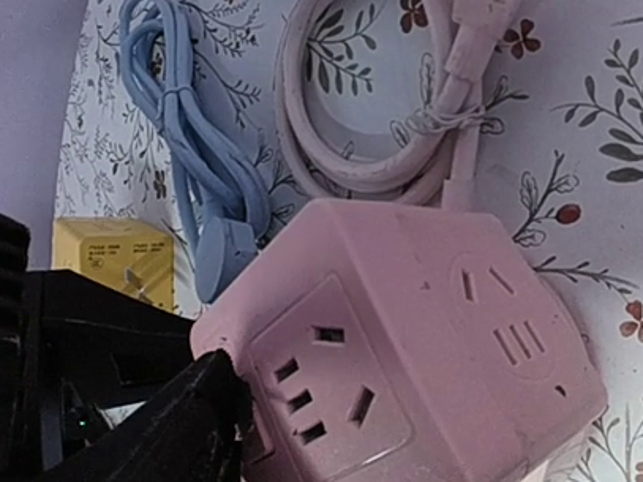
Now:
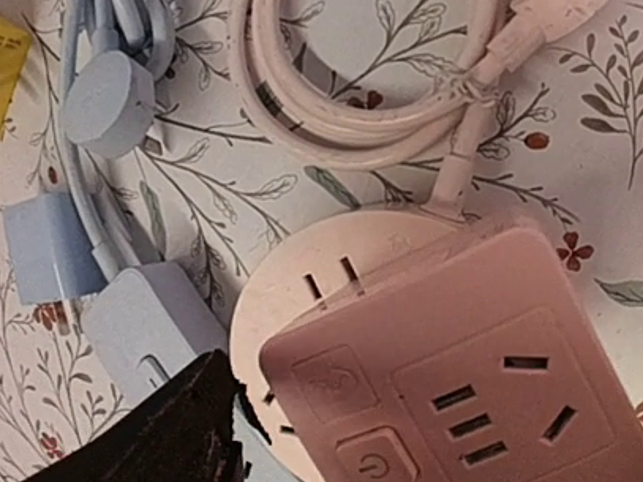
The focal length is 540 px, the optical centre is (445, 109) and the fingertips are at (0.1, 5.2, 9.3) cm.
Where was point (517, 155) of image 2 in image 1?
[553, 235]
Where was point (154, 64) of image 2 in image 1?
[252, 219]
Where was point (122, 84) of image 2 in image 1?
[218, 242]
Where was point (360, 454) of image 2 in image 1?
out of view
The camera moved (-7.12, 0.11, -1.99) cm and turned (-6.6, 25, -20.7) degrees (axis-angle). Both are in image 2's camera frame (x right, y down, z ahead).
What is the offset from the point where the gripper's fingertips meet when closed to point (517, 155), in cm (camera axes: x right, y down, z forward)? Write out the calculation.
Same point in image 1: (553, 235)
Lens distortion: small
Without the rotation = (553, 235) rotated by (6.6, -25, 20.7) degrees = (277, 161)
Disparity in x = 277 - 517 = -240 px
Pixels from centre = 277 - 445 = -168 px
Depth = (focal length * move right - pixels from centre * move ahead) / disparity = (540 * (-7.12) - (-168) * (-1.99)) / (-240) = (-3844.8 - 334.32) / (-240) = -4179.12 / (-240) = 17.4 cm
Right of the camera = (x - centre x) * depth / focal length = (517 - 445) * 17.4 / 540 = 2.3 cm
Down from the camera = (y - centre y) * depth / focal length = (155 - 109) * 17.4 / 540 = 1.5 cm
Offset = (right, down, depth) - fingertips = (2.3, 1.5, 17.4) - (0.1, 5.2, 9.3) = (2.2, -3.7, 8.1) cm
Would the fingertips close on that exact spot? no
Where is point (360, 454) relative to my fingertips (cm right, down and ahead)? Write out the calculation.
Same point in image 1: out of view, so can't triangulate
Depth by eye ~ 8.3 cm
Right of the camera ~ -1.5 cm
Down from the camera ~ 6.2 cm
Offset = (right, down, depth) - fingertips = (-1.5, 6.2, 8.3) - (0.1, 5.2, 9.3) = (-1.6, 1.0, -1.0) cm
Would the fingertips close on that exact spot? yes
